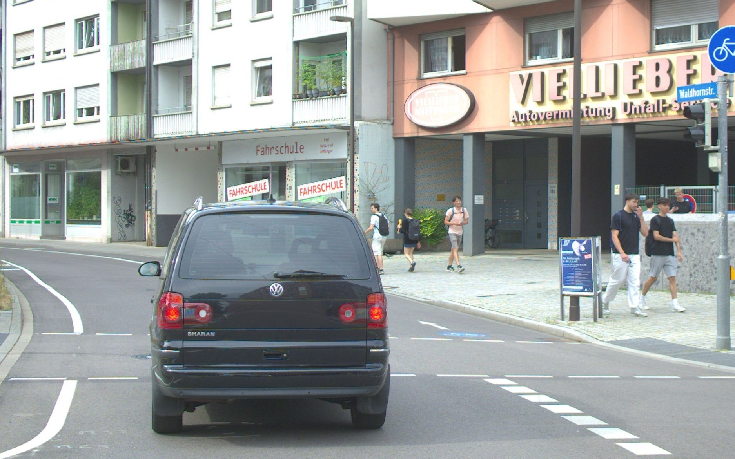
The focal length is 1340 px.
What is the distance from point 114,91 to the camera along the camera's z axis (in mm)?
53692

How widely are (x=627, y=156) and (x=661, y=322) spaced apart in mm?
14951

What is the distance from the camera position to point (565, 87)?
35.9 meters

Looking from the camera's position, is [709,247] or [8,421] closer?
[8,421]

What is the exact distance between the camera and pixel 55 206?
58.1 meters

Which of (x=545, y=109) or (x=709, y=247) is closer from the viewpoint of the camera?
(x=709, y=247)

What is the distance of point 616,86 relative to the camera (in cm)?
3462

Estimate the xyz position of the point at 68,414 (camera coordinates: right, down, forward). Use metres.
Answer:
(-2.50, 1.53, 11.21)

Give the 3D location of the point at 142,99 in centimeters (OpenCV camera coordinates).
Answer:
(-896, -514, 5350)

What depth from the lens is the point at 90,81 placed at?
55.4 meters

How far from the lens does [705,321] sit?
19.9 meters

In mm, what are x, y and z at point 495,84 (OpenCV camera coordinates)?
(3631, -4100, 38206)

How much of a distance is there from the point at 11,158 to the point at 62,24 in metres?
7.73

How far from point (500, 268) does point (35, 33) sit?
32.8m

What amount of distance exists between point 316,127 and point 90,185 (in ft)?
54.4

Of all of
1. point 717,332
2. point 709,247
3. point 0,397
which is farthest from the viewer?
point 709,247

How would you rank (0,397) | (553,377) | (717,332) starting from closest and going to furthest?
(0,397) < (553,377) < (717,332)

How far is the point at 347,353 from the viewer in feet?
29.6

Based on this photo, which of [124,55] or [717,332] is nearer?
[717,332]

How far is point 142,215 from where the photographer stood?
5361 cm

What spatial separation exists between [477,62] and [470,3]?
172 centimetres

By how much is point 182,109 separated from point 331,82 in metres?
9.12

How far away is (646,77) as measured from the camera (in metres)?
33.7
